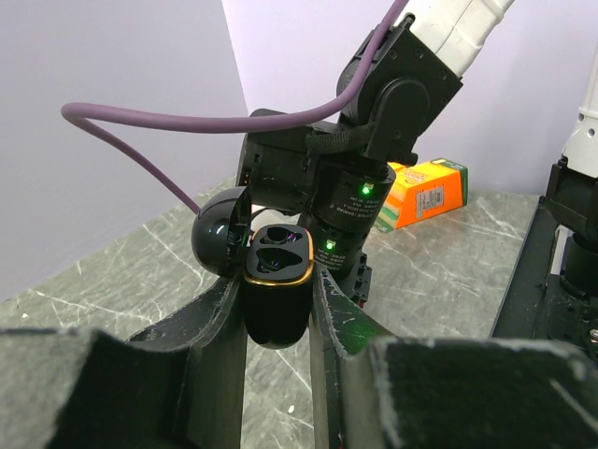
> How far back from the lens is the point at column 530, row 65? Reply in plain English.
The point at column 530, row 65 has a depth from the camera of 56.4 centimetres.
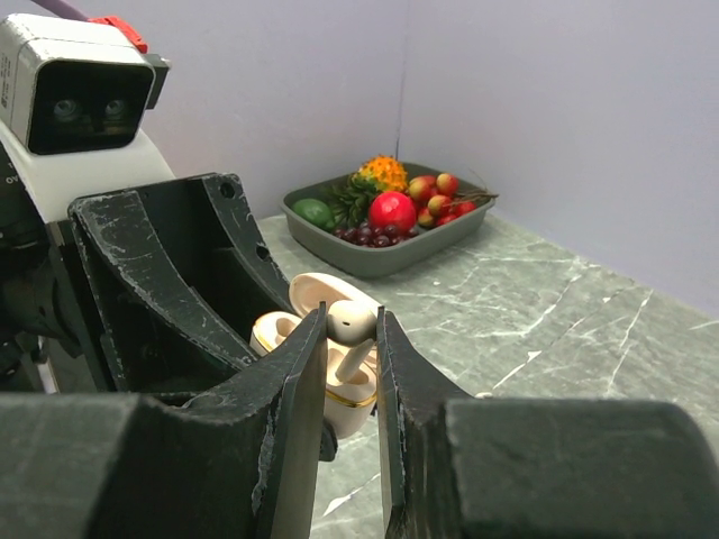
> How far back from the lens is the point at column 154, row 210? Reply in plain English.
The point at column 154, row 210 has a depth from the camera of 18.0 centimetres.
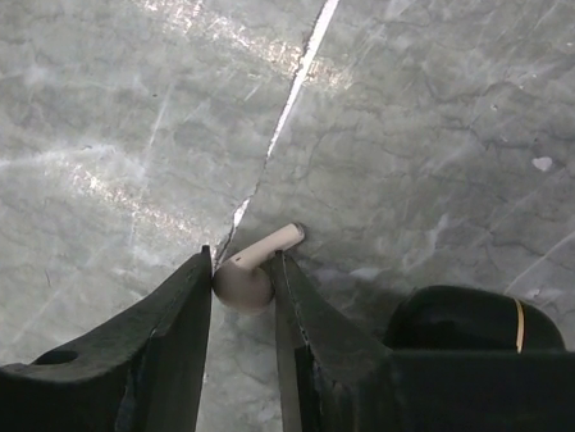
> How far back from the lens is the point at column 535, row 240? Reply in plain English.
The point at column 535, row 240 has a depth from the camera of 14.0 centimetres.
